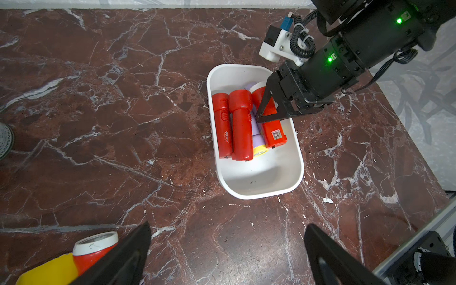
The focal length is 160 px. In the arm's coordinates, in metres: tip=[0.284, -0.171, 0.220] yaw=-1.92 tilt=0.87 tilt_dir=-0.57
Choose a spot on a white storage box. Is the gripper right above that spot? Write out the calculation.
White storage box: at (266, 176)
Spot straight below the gripper: (197, 216)
Error right in the image ≈ 0.139 m
Error up in the image ≈ 0.071 m
Image right, in the arm's axes = (cos(yaw), sin(yaw)) = (cos(-1.92), sin(-1.92)) = (-0.342, -0.940)
Image up, in the arm's axes = (-sin(yaw), cos(yaw)) = (0.940, -0.342)
Move = error right × image right + error up × image up = 0.139 × (-0.342, -0.940) + 0.071 × (0.940, -0.342) = (0.019, -0.155) m
Target = tip + move = (0.284, -0.171) + (0.019, -0.155) = (0.303, -0.326) m
Length of the move = √(0.019² + (-0.155)²) = 0.156 m
Lined up (within 0.02 m)? 0.156 ≥ 0.02, so no
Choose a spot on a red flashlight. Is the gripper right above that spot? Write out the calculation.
Red flashlight: at (239, 101)
Spot straight below the gripper: (197, 216)
Error right in the image ≈ 0.058 m
Error up in the image ≈ 0.183 m
Image right, in the arm's axes = (cos(yaw), sin(yaw)) = (cos(-1.92), sin(-1.92)) = (-0.342, -0.940)
Image up, in the arm's axes = (-sin(yaw), cos(yaw)) = (0.940, -0.342)
Move = error right × image right + error up × image up = 0.058 × (-0.342, -0.940) + 0.183 × (0.940, -0.342) = (0.152, -0.117) m
Target = tip + move = (0.284, -0.171) + (0.152, -0.117) = (0.436, -0.288) m
Length of the move = √(0.152² + (-0.117)²) = 0.192 m
Lined up (within 0.02 m)? 0.192 ≥ 0.02, so no
